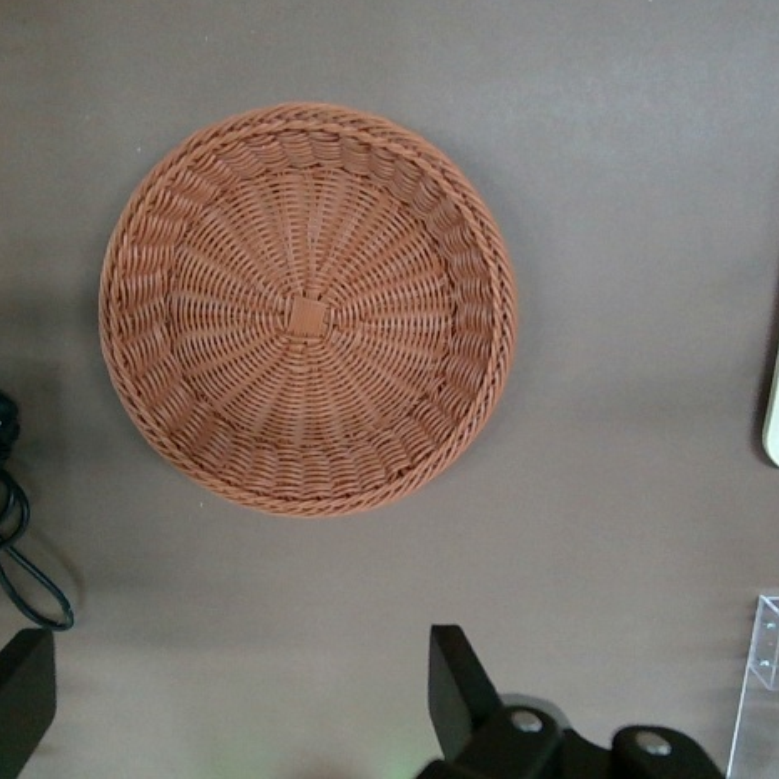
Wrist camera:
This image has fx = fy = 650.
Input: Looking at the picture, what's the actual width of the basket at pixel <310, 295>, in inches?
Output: 11.3 in
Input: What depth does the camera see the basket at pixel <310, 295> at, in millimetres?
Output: The basket at pixel <310, 295> sits about 490 mm away.
